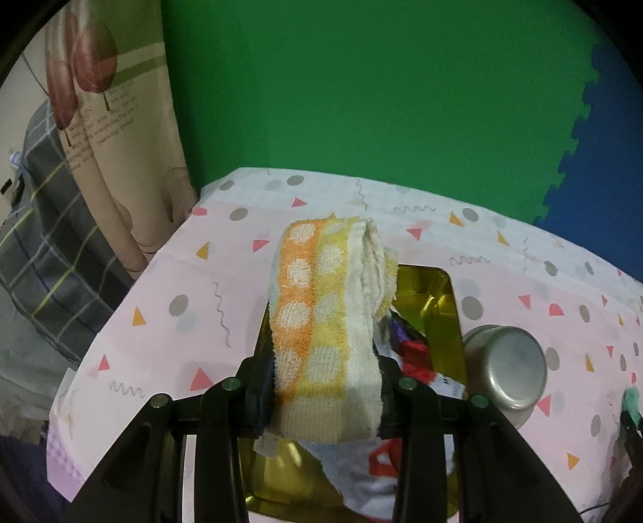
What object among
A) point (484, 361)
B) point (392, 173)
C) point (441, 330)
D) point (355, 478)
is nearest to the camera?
point (355, 478)

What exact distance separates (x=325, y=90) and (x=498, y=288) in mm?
389

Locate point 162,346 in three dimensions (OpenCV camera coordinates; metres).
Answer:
(-0.187, 0.087, 0.242)

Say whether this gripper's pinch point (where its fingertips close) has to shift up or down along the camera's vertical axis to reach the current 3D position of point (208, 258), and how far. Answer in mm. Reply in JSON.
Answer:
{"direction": "up", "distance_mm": 56}

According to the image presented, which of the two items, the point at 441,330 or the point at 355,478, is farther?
the point at 441,330

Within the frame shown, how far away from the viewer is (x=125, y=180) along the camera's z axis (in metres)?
0.289

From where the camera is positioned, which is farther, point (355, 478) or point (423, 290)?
point (423, 290)

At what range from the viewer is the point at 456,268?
28.6 cm

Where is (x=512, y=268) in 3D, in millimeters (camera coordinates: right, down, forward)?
(277, -8, 278)

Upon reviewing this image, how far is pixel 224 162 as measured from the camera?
1.634 feet

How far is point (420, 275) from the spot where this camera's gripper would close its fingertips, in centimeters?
15.5

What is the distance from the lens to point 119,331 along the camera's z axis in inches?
9.93

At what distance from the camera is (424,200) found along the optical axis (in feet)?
1.210

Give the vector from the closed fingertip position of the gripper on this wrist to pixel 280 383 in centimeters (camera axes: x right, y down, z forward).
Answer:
(-1.5, 0.7, -4.4)

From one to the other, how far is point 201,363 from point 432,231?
1.119 ft

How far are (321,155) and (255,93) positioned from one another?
0.177 meters

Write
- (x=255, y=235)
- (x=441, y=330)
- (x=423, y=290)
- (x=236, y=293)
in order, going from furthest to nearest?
(x=255, y=235)
(x=236, y=293)
(x=423, y=290)
(x=441, y=330)

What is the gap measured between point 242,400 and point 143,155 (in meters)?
0.443

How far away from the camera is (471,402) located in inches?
2.45

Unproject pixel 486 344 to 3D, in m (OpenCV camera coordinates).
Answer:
(0.157, 0.067, 0.188)

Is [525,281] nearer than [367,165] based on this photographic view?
Yes

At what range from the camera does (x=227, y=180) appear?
1.491ft

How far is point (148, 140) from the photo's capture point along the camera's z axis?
0.315 meters

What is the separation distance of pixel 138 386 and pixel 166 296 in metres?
0.127

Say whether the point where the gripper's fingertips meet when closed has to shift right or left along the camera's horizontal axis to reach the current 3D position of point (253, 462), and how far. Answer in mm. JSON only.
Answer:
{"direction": "left", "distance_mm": 58}

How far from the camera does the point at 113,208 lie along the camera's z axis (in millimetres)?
311

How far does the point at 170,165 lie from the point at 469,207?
1.900ft
